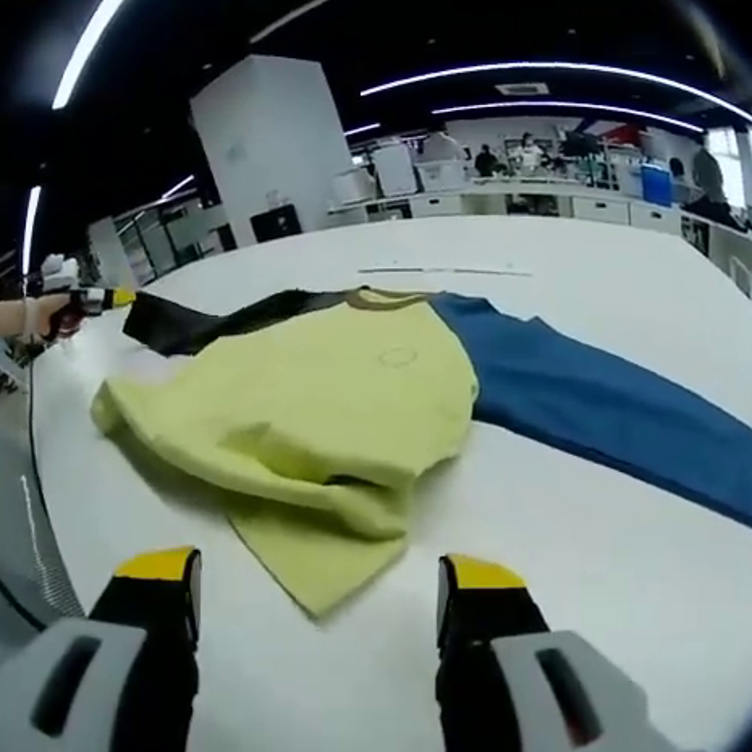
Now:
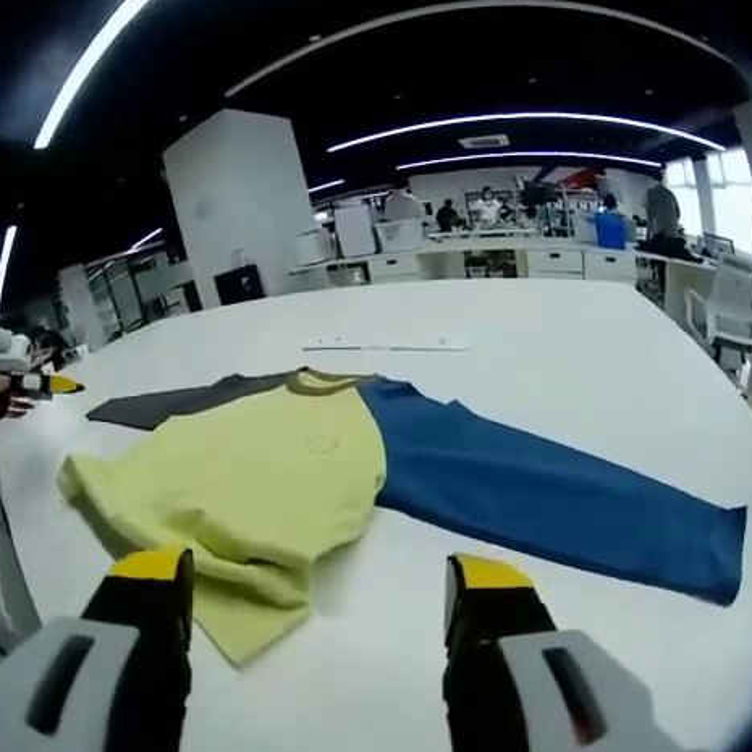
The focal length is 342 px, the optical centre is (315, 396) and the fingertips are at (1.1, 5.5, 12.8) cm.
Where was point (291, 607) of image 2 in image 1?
[385, 538]
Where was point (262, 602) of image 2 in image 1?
[349, 533]
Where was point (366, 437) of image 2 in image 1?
[447, 349]
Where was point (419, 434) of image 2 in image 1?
[504, 348]
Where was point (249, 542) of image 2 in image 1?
[333, 457]
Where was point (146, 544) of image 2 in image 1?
[195, 468]
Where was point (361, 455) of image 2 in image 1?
[445, 366]
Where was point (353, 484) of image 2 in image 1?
[444, 394]
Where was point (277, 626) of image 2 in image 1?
[368, 564]
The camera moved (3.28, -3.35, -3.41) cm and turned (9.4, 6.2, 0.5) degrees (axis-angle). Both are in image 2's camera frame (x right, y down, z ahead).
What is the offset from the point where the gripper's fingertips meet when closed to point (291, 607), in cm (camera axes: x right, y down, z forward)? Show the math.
Same point in image 1: (385, 538)
Lens distortion: too large to triangulate
Estimated depth ≈ 17.5 cm
Right of the camera ≈ -1.4 cm
Down from the camera ≈ 12.5 cm
Offset = (right, down, depth) − fingertips = (-1.4, 12.5, 17.5) − (1.1, 5.5, 12.8) = (-2.5, 7.0, 4.7) cm
Is that point where the fingertips would close? no
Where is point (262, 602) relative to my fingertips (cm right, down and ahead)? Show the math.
Same point in image 1: (349, 533)
Lens distortion: too large to triangulate
Estimated depth ≈ 18.1 cm
Right of the camera ≈ -3.2 cm
Down from the camera ≈ 12.7 cm
Offset = (right, down, depth) − fingertips = (-3.2, 12.7, 18.1) − (1.1, 5.5, 12.8) = (-4.3, 7.2, 5.3) cm
Is that point where the fingertips would close? no
